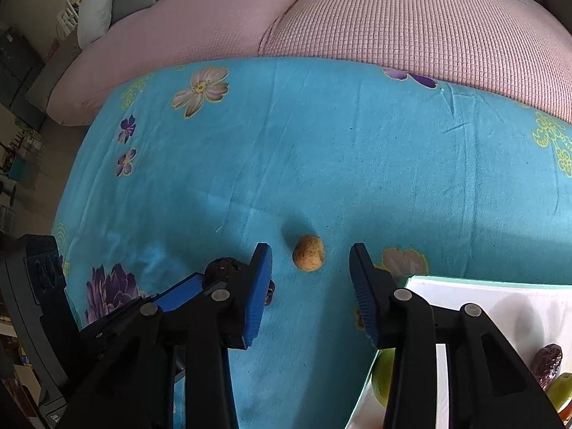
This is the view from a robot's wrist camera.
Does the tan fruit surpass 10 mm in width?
Yes.

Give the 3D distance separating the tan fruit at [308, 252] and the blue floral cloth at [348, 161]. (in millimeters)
81 mm.

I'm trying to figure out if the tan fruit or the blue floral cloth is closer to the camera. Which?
The tan fruit.

